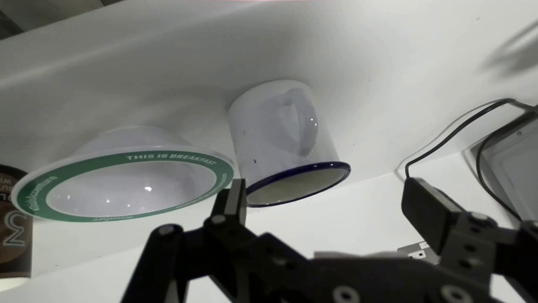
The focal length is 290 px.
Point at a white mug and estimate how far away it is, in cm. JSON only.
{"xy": [292, 167], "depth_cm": 19.5}
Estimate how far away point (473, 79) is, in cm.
32.5
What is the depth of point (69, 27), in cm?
17.1
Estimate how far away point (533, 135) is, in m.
0.511
